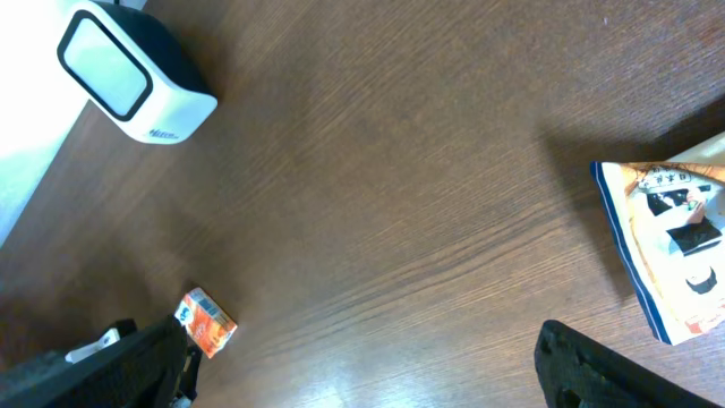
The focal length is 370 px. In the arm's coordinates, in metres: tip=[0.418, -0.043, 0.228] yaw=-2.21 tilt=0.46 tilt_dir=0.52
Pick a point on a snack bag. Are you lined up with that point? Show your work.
Snack bag: at (663, 197)
Where the gripper would land: (478, 182)
Gap right in the image ≈ 0.110 m
Gap up in the image ≈ 0.010 m, after correcting for the viewing angle (in raw pixels, the point is below the landing spot)
Image right, in the arm's axes = (cos(yaw), sin(yaw)) = (cos(-2.21), sin(-2.21)) = (-0.597, -0.803)
Image up, in the arm's axes = (-sin(yaw), cos(yaw)) = (0.803, -0.597)
Move = gap right · image right + gap up · image up = 0.110 · (-0.597, -0.803) + 0.010 · (0.803, -0.597) = (-0.058, -0.094) m
New position = tip + move = (0.418, -0.043) + (-0.058, -0.094) = (0.360, -0.137) m
Distance to move = √((-0.058)² + (-0.094)²) = 0.110 m
Lined up (within 0.02 m)? 0.110 ≥ 0.02, so no
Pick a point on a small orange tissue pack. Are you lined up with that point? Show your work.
Small orange tissue pack: at (210, 324)
Where the gripper would land: (478, 182)
Gap right in the image ≈ -0.301 m
Gap up in the image ≈ -0.203 m
Image right, in the arm's axes = (cos(yaw), sin(yaw)) = (cos(-2.21), sin(-2.21)) = (-0.597, -0.803)
Image up, in the arm's axes = (-sin(yaw), cos(yaw)) = (0.803, -0.597)
Move = gap right · image right + gap up · image up = -0.301 · (-0.597, -0.803) + (-0.203) · (0.803, -0.597) = (0.017, 0.363) m
New position = tip + move = (0.418, -0.043) + (0.017, 0.363) = (0.435, 0.320) m
Distance to move = √(0.017² + 0.363²) = 0.363 m
Lined up (within 0.02 m)? 0.363 ≥ 0.02, so no
